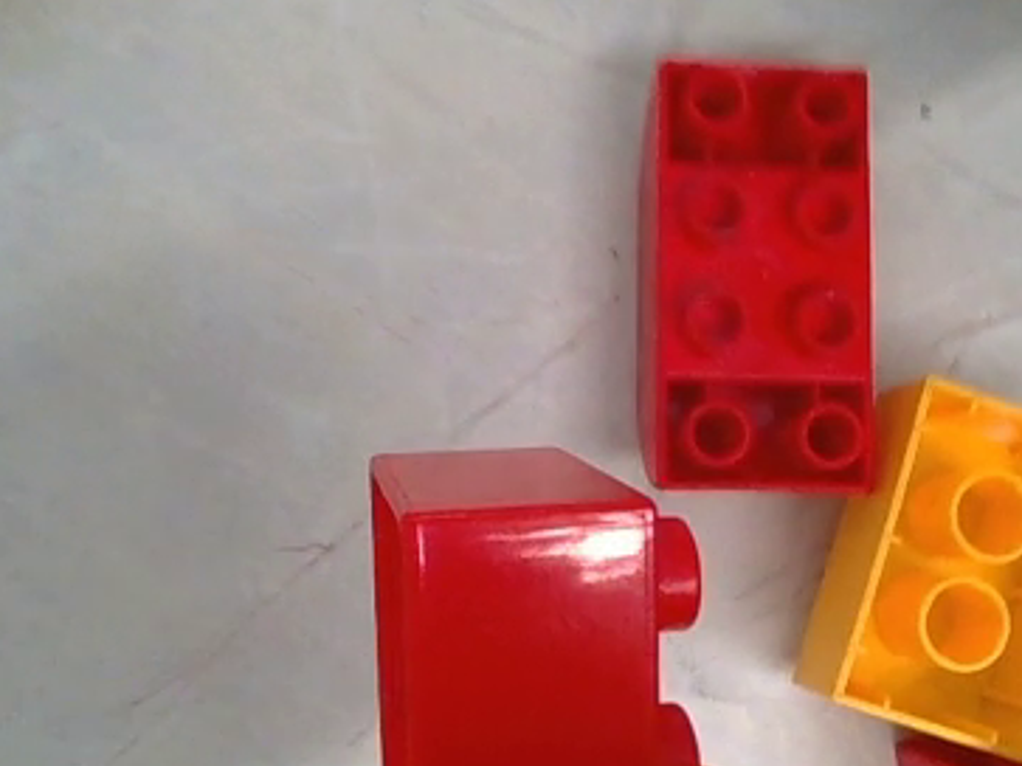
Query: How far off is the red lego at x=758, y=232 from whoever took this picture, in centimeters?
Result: 16.0 cm.
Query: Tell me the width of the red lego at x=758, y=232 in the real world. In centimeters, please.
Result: 3.3 cm.
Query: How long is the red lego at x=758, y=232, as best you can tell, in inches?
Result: 2.4 in.
